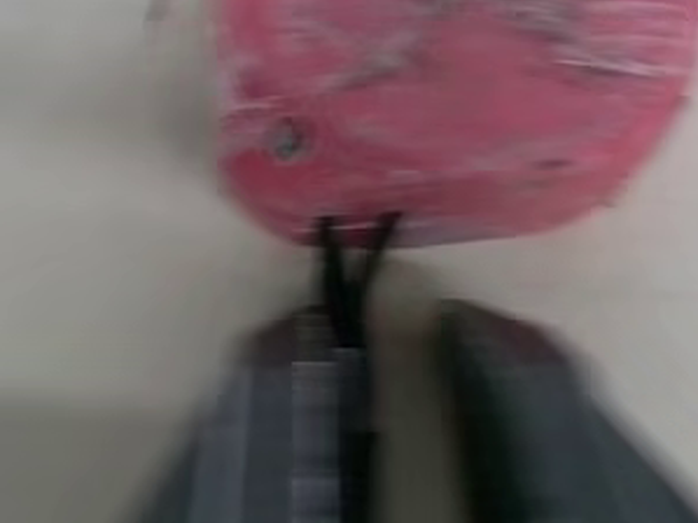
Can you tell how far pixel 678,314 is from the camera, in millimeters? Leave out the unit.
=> 108
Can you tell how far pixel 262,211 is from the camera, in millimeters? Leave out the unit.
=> 98
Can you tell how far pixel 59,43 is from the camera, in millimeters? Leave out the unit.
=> 123
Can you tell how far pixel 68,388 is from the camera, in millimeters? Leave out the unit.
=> 101
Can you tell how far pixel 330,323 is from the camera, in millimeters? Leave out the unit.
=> 95
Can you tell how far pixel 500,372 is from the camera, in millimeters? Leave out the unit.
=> 78
